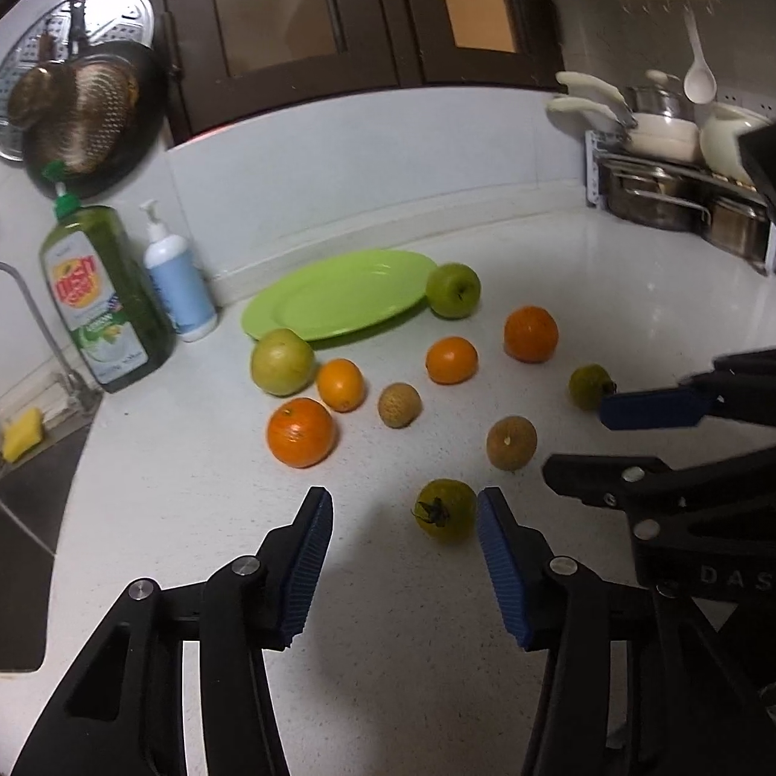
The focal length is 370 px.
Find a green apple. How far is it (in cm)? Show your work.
Location: (453, 289)
Edges: (426, 290), (480, 290)
Size in pixels = 480 - 426 = 54 px
True size ≈ 4.8 cm
Distance = focal length · true size / size in pixels = 370 · 4.8 / 54 = 32.9 cm
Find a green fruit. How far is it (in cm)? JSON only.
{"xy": [590, 382], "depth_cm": 20.5}
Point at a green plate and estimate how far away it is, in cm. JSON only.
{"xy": [349, 292], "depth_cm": 40.7}
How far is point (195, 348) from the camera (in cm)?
39.4
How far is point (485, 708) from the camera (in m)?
0.106
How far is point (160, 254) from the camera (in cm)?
33.2
